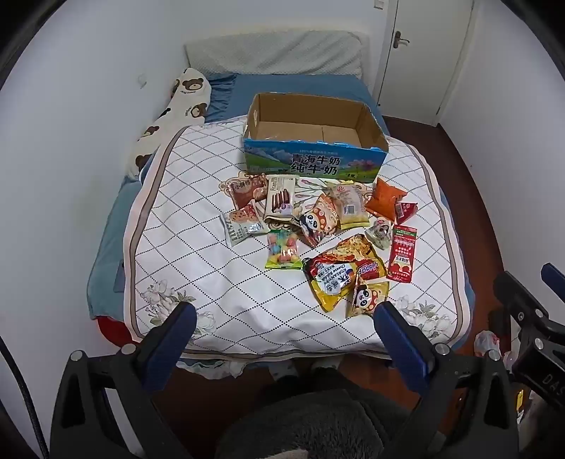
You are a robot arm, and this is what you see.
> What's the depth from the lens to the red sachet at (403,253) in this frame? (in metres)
Somewhere near 0.465 metres.
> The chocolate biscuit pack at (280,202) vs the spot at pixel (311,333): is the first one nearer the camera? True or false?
false
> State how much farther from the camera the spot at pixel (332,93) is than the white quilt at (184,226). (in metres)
Looks like 0.886 metres.
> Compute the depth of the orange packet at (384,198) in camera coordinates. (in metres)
Around 0.499 metres.
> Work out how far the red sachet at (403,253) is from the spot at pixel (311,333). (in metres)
0.284 metres
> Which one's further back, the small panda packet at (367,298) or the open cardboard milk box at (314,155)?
The open cardboard milk box.
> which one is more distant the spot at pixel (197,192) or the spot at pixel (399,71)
The spot at pixel (399,71) is deeper.
